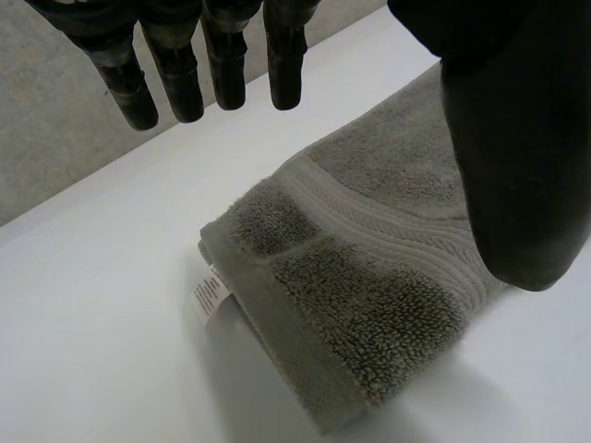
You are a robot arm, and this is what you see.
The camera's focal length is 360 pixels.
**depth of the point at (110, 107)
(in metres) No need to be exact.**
Roughly 0.61 metres from the viewpoint.

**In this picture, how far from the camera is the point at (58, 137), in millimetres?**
The point at (58, 137) sits about 594 millimetres away.

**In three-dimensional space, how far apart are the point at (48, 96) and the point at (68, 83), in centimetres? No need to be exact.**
The distance is about 4 centimetres.

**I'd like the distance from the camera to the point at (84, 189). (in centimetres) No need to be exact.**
58 centimetres.

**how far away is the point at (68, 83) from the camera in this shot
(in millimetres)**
Looks like 573 millimetres.

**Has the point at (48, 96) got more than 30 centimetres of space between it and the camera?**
Yes.

